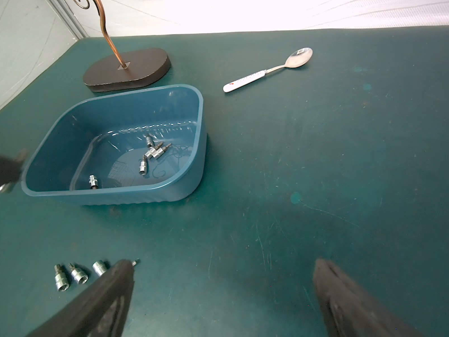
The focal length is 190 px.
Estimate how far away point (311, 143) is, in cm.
28.1
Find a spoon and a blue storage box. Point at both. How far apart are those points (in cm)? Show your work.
Spoon: pixel (300, 57), depth ≈ 37.6 cm
Blue storage box: pixel (93, 142), depth ≈ 35.3 cm
Difference in the image plane ≈ 42.6 cm
Depth difference = 37.6 - 35.3 = 2.3 cm
Distance = sqrt(difference in the image plane^2 + depth difference^2) = sqrt(42.6^2 + 2.3^2) = 42.7 cm
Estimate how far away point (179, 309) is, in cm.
20.1
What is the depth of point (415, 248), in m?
0.19
